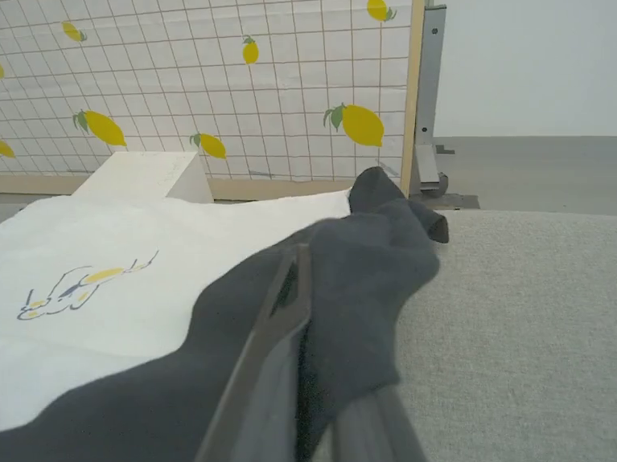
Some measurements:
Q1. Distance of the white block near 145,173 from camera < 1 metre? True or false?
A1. True

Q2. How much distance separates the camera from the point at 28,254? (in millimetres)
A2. Approximately 276 millimetres

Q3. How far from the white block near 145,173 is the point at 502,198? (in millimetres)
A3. Approximately 789 millimetres

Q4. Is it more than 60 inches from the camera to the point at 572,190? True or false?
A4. False

